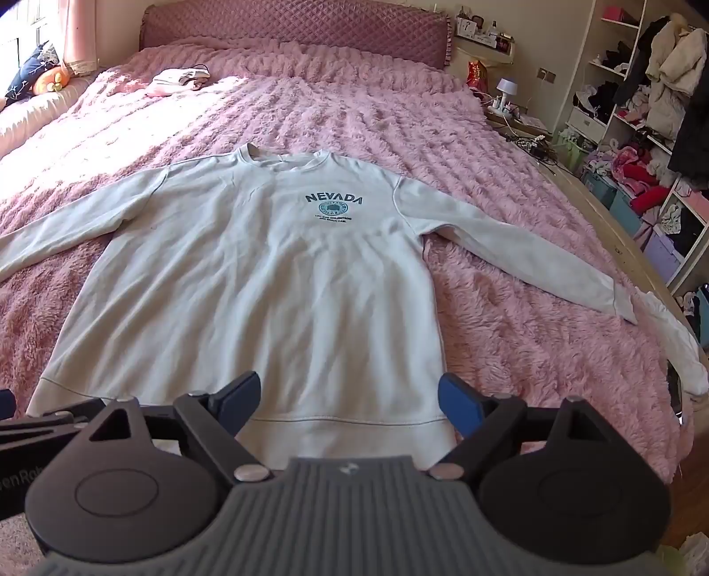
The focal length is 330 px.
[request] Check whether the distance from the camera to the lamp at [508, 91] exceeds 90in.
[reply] no
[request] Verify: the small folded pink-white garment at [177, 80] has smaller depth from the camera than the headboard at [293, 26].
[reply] yes
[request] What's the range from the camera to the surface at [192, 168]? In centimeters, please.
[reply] approx. 57.0cm
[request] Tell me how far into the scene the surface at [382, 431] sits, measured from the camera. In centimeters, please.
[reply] approx. 27.3cm
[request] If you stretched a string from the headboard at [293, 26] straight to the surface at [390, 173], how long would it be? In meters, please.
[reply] approx. 1.655m
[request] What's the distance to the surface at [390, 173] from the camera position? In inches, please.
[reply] approx. 24.8in
